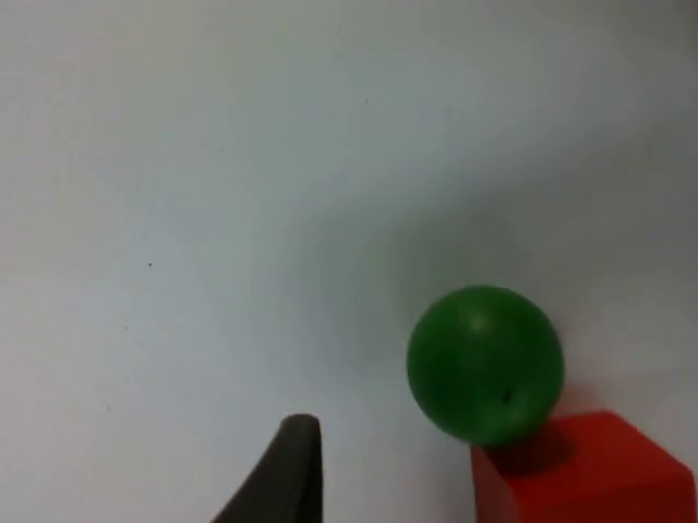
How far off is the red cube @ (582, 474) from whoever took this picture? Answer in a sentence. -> The picture puts the red cube @ (582, 474) at a depth of 18.3 centimeters.
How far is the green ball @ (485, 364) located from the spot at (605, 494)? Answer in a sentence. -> The real-world distance between the green ball @ (485, 364) and the spot at (605, 494) is approximately 4.5 centimeters.
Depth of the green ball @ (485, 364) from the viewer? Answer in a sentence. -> In this image, the depth of the green ball @ (485, 364) is roughly 17.8 centimeters.
